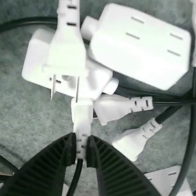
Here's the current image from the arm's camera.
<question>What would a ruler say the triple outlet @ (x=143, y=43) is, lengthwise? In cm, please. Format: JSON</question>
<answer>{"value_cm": 5.8}</answer>
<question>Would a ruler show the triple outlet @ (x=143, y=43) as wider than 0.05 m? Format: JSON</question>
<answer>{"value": false}</answer>
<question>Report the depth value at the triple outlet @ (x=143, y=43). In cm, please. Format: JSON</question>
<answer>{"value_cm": 10.2}</answer>
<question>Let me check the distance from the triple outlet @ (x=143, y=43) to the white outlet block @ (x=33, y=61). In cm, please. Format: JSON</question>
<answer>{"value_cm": 6.1}</answer>
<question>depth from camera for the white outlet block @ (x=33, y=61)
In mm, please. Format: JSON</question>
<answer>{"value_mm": 116}</answer>
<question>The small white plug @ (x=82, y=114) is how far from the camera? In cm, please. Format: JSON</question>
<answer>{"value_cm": 12.9}</answer>
